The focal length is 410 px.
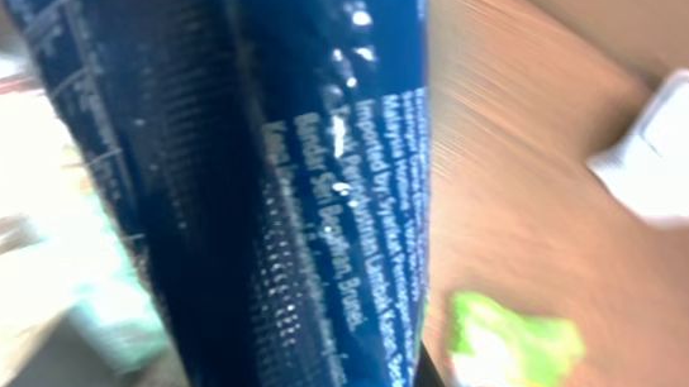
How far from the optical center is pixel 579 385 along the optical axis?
46.9 centimetres

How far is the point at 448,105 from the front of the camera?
468 mm

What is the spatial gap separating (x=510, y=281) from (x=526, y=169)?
0.132 meters

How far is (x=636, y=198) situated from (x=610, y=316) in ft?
0.498

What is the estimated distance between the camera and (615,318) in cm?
49.0

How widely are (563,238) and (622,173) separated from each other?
10.3 centimetres

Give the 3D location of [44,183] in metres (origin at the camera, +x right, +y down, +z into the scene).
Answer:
(-0.247, -0.008, 0.338)

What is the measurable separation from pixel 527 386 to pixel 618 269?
18.7 cm

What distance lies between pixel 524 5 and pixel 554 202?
0.245 m

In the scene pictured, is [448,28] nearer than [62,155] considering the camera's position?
No

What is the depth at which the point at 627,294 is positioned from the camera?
19.61 inches

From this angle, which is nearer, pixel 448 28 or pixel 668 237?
pixel 448 28

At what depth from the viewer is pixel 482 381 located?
44.1 cm

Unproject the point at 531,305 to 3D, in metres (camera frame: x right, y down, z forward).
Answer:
(0.214, 0.129, 0.465)

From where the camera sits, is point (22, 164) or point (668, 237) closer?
point (22, 164)

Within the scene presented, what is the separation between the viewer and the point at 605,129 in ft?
1.694

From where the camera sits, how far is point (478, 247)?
0.458 m

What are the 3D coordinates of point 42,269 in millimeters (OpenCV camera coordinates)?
(-247, 62, 334)

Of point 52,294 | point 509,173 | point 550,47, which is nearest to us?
point 52,294

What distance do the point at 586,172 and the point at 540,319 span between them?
0.189 meters

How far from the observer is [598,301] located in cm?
48.7

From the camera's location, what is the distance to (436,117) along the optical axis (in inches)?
18.20

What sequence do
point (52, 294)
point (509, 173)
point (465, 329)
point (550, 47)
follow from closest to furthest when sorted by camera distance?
point (52, 294) → point (465, 329) → point (509, 173) → point (550, 47)
